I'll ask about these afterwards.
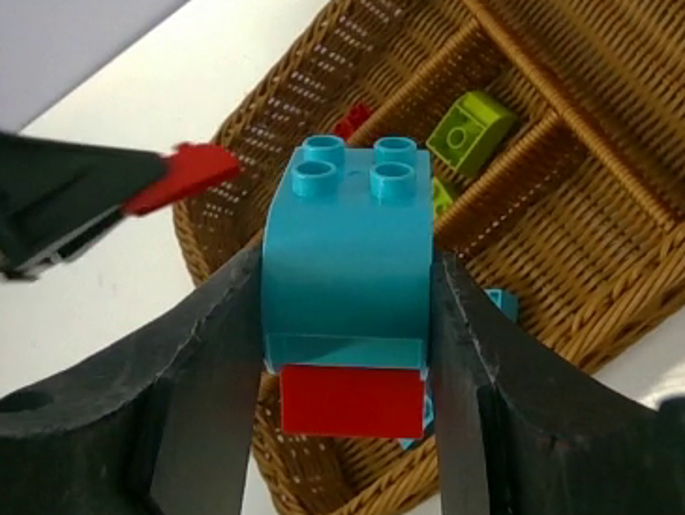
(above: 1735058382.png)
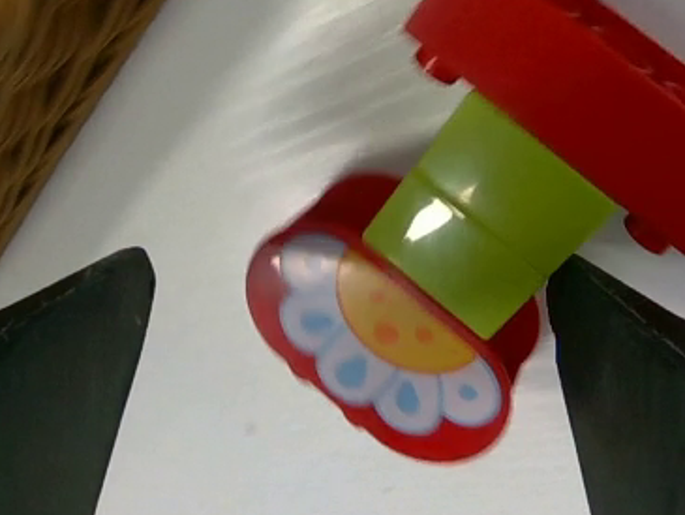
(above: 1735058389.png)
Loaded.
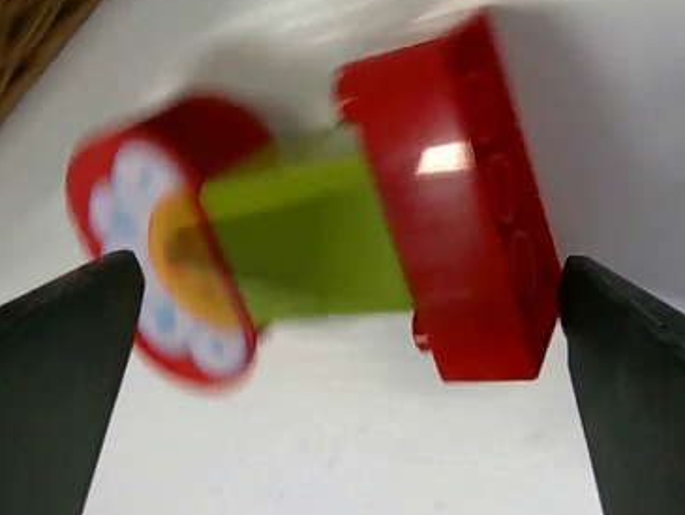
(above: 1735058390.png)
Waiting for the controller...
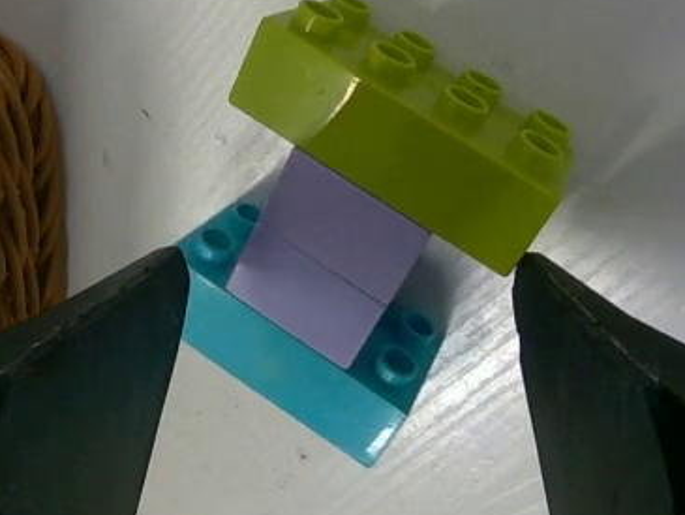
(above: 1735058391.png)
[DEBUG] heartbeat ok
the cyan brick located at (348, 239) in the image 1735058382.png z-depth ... 6 inches
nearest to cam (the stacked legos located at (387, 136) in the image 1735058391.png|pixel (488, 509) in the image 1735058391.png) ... The stacked legos located at (387, 136) in the image 1735058391.png
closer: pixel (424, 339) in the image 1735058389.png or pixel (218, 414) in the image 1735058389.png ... Pixel (424, 339) in the image 1735058389.png
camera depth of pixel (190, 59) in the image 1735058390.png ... 7 inches
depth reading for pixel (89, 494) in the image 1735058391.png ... 4 inches
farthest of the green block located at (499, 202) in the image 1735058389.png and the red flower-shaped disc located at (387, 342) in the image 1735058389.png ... The red flower-shaped disc
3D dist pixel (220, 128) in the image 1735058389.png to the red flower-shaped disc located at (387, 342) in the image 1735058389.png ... 3 inches
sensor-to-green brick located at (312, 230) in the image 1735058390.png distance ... 5 inches
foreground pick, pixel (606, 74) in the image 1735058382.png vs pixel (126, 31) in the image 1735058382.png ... Pixel (606, 74) in the image 1735058382.png
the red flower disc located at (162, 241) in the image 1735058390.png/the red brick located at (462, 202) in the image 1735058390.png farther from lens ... The red flower disc
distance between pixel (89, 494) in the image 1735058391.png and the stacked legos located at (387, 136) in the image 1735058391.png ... 3 inches
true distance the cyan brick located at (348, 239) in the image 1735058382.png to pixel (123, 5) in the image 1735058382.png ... 26 inches
